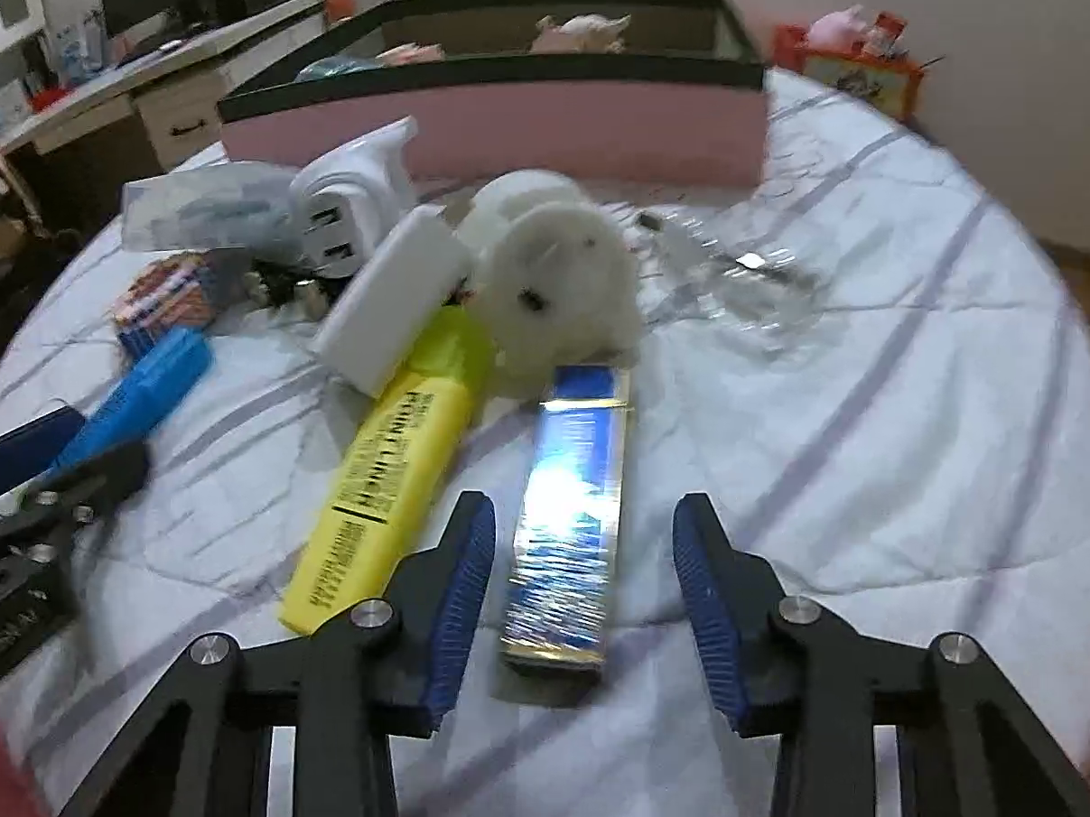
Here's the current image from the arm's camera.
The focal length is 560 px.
**Question:** Teleop here, how wide is the blue box at [568, 519] so I can set the jaws? Use a full sentence.
**Answer:** For the blue box at [568, 519], the width is 0.8 inches.

**Question:** How far off is the yellow highlighter at [389, 474] from whoever took this picture? Use a full sentence.
**Answer:** The distance from the camera to the yellow highlighter at [389, 474] is 5.0 inches.

**Question:** Judging from the image, how far is the blue box at [568, 519] from the yellow highlighter at [389, 474]? Use a full sentence.
**Answer:** A string stretched from the blue box at [568, 519] to the yellow highlighter at [389, 474] would measure 1.8 inches.

